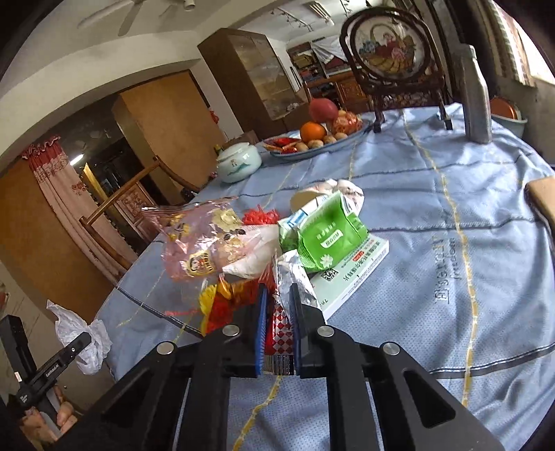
Question: If I'm looking through this camera, how far away is pixel (203, 128)? Answer in centimeters. Answer in JSON.
Answer: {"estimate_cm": 219.8}

Question: Tell which is farther away: pixel (116, 282) or pixel (222, 174). Answer in JSON.
Answer: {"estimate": "pixel (116, 282)"}

Question: How far is pixel (116, 282) to pixel (222, 174)? Answer in centimeters. Answer in JSON.
Answer: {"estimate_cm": 148.9}

Question: From this vantage point, how far off is pixel (185, 263)? Answer in centimeters. Answer in JSON.
Answer: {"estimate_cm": 18.7}

Question: Measure how far pixel (235, 380) and pixel (251, 126) are from each other. Answer in centimeters. Answer in JSON.
Answer: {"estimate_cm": 259.9}

Question: Which has the larger distance to the camera, pixel (251, 126) or pixel (235, 380)? Answer in JSON.
Answer: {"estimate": "pixel (251, 126)"}

